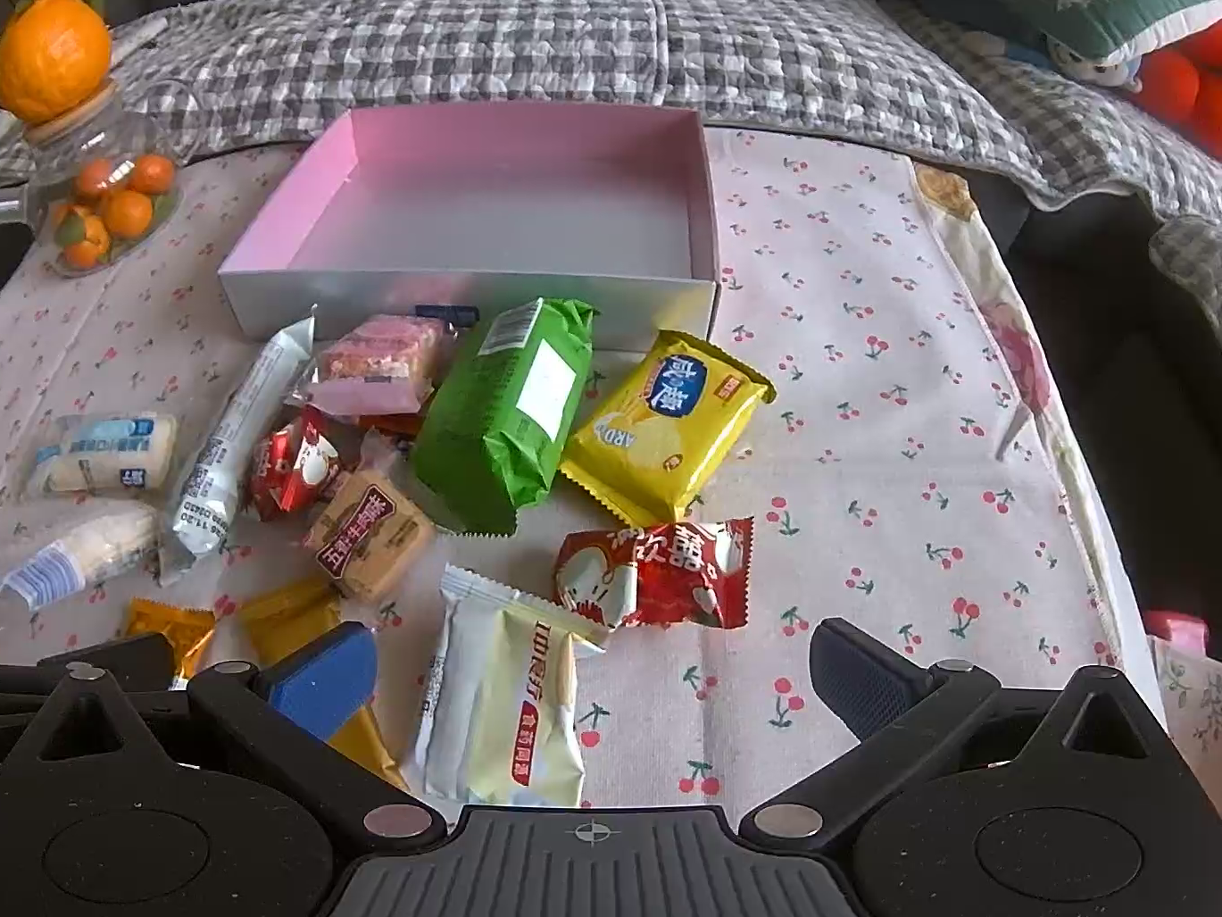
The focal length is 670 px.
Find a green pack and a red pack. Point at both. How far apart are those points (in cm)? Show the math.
Green pack: pixel (509, 410), depth ≈ 23.1 cm
Red pack: pixel (656, 577), depth ≈ 22.2 cm
Offset across the image ≈ 7.6 cm
Depth offset = 23.1 − 22.2 = 0.9 cm
Straight-line distance = √(offset across the image² + depth offset²) = √(7.6² + 0.9²) = 7.7 cm
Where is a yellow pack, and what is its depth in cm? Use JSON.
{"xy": [666, 429], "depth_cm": 26.1}
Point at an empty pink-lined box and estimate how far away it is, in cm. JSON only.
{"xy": [503, 204], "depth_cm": 39.3}
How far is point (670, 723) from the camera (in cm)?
21.3
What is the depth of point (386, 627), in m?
0.232
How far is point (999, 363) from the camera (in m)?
0.324
